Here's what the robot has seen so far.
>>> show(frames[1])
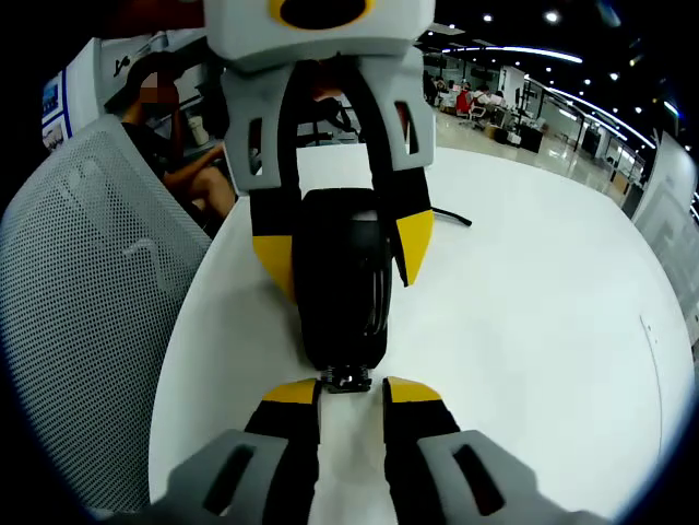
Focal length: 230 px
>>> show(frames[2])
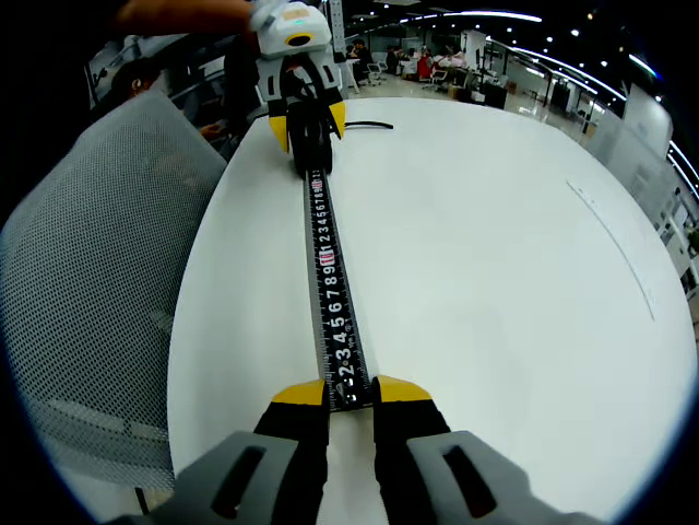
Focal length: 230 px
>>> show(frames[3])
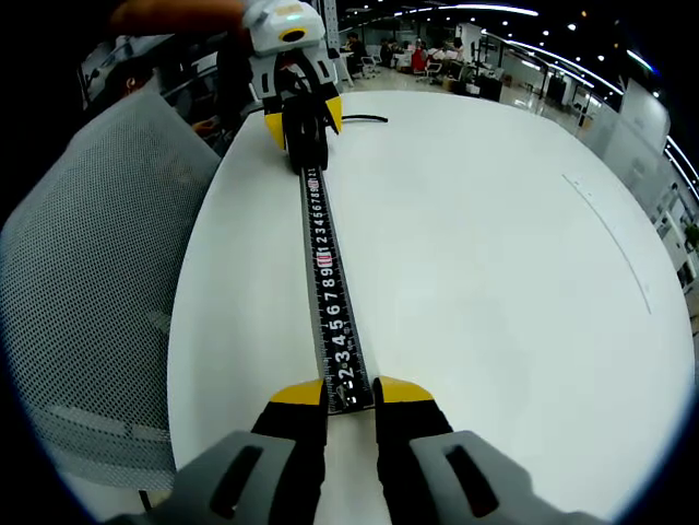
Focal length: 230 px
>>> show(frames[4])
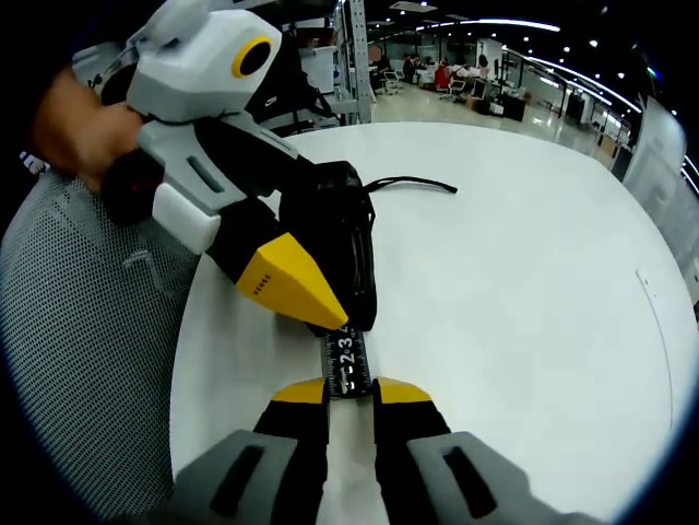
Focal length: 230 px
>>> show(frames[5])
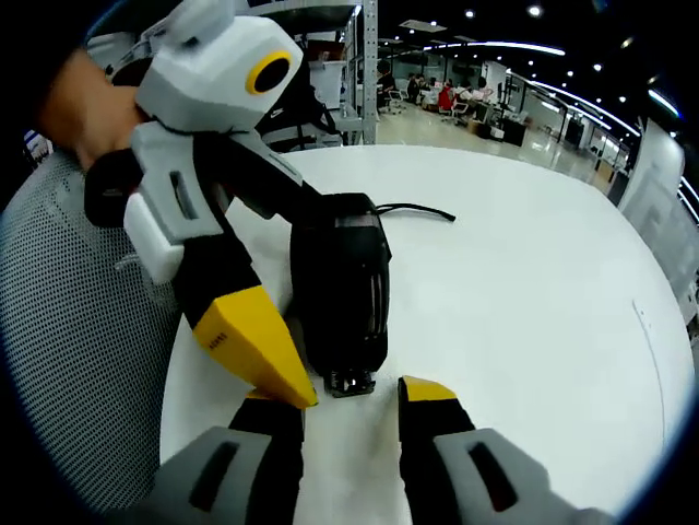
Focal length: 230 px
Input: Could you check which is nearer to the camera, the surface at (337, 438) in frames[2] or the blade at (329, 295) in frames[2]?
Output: surface at (337, 438) in frames[2]
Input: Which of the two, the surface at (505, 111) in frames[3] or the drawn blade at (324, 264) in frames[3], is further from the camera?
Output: surface at (505, 111) in frames[3]
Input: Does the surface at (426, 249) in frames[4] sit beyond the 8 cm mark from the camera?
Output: Yes.
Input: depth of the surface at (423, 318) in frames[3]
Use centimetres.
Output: 15.0
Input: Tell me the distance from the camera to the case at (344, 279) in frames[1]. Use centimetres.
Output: 9.7
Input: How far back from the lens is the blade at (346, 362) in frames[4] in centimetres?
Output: 11.5
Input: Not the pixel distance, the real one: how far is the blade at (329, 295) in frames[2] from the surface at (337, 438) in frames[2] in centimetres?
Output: 9.0
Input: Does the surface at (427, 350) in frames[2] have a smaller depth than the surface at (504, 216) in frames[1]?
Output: Yes.
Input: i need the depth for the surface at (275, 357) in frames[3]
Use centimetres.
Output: 13.9
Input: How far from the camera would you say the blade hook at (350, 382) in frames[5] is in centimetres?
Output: 11.8
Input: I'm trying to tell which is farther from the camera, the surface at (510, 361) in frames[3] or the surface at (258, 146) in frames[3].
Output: surface at (258, 146) in frames[3]
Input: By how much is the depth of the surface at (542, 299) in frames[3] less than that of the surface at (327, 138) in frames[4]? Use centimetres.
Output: 21.3
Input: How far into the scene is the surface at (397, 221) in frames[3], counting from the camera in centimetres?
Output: 20.0
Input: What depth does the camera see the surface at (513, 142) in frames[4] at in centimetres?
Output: 35.7
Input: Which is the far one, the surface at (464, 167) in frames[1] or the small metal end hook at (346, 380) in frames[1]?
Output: surface at (464, 167) in frames[1]
